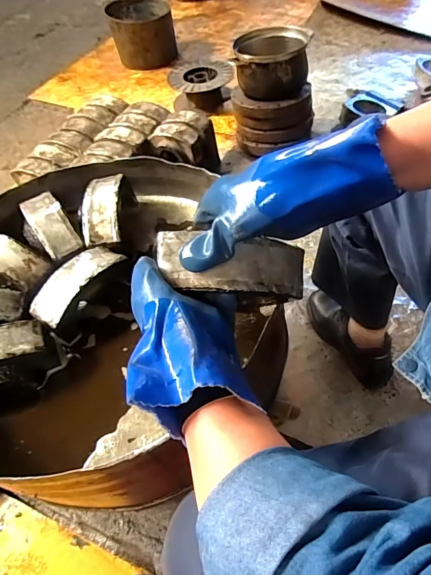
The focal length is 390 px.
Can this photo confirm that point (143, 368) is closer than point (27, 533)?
Yes

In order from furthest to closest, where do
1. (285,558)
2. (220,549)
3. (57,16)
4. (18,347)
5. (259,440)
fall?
(57,16) > (18,347) > (259,440) > (220,549) > (285,558)

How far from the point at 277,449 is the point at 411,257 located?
0.395 meters

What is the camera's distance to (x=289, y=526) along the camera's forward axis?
0.200 meters

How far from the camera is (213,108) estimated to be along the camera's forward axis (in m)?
1.638

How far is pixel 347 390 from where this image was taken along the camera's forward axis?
32.62 inches

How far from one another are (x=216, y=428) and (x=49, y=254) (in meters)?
0.539

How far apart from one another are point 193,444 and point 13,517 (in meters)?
0.774

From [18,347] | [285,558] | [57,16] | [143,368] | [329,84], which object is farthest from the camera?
[57,16]

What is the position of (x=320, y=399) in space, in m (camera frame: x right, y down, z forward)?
(0.240, 0.257, 0.822)

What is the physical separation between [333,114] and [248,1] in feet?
3.734

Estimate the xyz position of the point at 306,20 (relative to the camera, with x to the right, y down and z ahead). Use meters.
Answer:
(0.452, -1.218, 1.999)

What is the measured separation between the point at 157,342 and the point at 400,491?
0.232 m

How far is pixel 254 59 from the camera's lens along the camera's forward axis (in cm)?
120.3

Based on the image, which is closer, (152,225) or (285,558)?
(285,558)

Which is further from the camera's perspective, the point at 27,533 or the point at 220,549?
the point at 27,533

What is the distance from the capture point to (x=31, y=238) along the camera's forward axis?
742 millimetres

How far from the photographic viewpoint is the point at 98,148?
130.0 centimetres

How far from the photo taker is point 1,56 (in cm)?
225.6

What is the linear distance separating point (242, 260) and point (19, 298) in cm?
41.7

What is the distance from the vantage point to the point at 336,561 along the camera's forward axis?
181 millimetres

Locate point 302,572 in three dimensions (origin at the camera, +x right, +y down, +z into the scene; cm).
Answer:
(4.6, 15.4, 18.4)

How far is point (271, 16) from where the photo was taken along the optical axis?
2.132 meters
